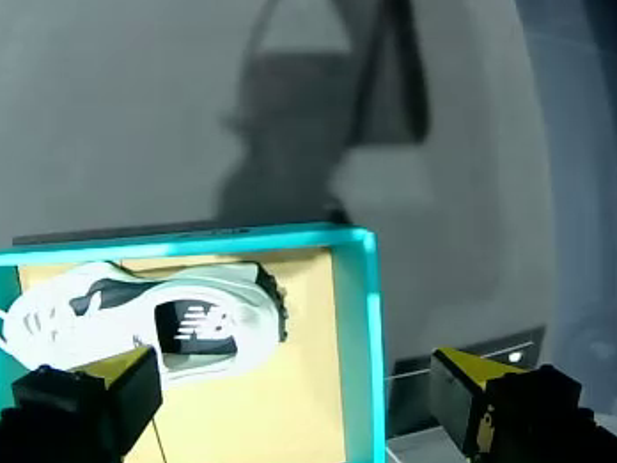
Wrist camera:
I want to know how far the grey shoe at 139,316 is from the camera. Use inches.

10.1 in

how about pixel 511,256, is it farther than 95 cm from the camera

no

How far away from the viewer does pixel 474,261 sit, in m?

0.391 m

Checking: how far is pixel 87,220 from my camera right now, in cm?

34.7 cm

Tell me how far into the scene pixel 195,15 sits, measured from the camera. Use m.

0.347 m

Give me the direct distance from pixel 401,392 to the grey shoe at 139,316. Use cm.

29.2 cm

